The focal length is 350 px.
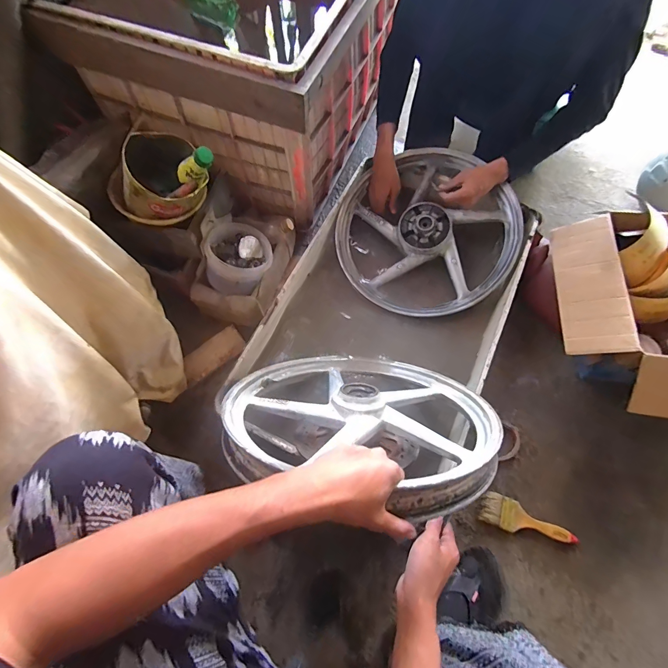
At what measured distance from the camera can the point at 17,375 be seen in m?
0.45

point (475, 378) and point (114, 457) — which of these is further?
point (475, 378)

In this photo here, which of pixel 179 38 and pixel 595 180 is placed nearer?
pixel 179 38

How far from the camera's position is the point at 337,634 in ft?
2.09

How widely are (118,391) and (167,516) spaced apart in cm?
43.3

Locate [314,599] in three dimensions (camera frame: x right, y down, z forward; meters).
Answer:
(-0.037, 0.510, 0.665)

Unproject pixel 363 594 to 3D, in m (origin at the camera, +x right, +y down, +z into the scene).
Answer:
(0.058, 0.501, 0.666)

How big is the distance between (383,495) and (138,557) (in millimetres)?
220

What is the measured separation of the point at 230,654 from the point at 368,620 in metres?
0.34

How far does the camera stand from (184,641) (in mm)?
359

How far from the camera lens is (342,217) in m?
0.92

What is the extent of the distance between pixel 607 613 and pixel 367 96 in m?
1.36

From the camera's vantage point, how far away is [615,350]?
0.67m

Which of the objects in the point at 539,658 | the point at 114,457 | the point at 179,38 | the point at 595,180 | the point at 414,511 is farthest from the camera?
the point at 595,180

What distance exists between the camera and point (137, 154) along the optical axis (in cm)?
70.5

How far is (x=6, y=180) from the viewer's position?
0.45 metres

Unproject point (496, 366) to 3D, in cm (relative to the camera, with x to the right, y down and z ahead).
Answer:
(40.1, 8.0, 85.4)

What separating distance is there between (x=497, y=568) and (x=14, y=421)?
83.0 cm

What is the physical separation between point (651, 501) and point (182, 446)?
1000 millimetres

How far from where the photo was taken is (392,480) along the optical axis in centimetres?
36.3

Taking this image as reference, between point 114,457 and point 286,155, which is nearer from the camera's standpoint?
point 114,457

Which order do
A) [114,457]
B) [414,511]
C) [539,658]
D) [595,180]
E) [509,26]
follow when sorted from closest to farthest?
1. [114,457]
2. [414,511]
3. [539,658]
4. [509,26]
5. [595,180]

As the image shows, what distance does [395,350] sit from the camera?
0.84 metres
